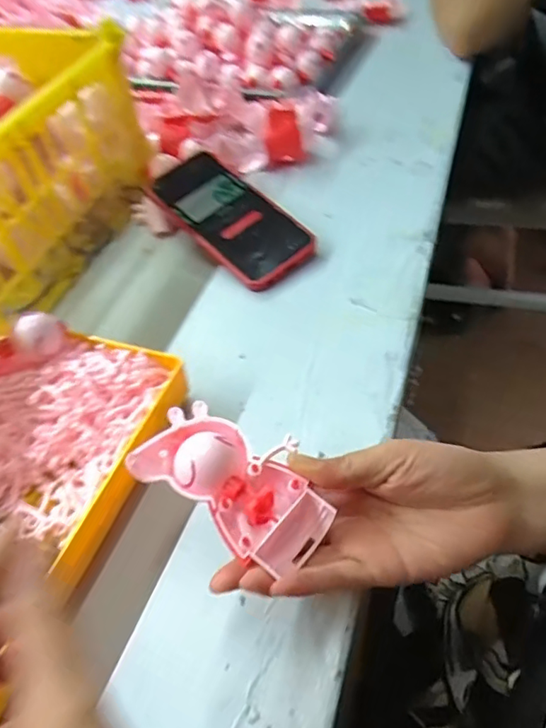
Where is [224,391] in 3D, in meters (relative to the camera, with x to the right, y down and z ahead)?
(-0.035, 0.020, 0.405)

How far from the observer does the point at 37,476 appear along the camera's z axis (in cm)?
35.2

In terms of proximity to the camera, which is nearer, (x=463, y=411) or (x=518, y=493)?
(x=518, y=493)

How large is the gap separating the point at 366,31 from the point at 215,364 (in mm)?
612

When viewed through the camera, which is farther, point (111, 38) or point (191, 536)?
point (111, 38)

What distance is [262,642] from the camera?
0.295 meters

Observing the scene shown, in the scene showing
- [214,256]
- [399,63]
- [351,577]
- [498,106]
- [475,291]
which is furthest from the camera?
[475,291]

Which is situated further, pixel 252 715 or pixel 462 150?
pixel 462 150

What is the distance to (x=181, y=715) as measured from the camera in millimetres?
272

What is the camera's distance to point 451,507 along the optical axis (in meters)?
0.289

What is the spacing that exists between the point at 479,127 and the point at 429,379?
585 mm

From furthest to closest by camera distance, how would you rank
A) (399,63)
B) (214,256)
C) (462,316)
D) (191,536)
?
1. (462,316)
2. (399,63)
3. (214,256)
4. (191,536)

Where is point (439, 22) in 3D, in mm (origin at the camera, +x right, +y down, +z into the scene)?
(221, -454, 734)

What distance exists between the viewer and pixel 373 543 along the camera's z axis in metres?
0.290

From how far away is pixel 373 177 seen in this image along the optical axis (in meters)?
0.556

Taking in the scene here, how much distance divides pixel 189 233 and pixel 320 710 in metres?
0.380

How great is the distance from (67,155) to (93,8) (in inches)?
24.14

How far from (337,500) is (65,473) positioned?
175mm

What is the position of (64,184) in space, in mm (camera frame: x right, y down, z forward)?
(-184, -159, 489)

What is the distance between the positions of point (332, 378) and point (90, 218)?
0.286m

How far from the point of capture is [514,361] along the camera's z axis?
132.3 centimetres

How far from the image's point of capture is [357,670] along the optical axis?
0.375m

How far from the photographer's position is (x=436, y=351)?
134.8 cm
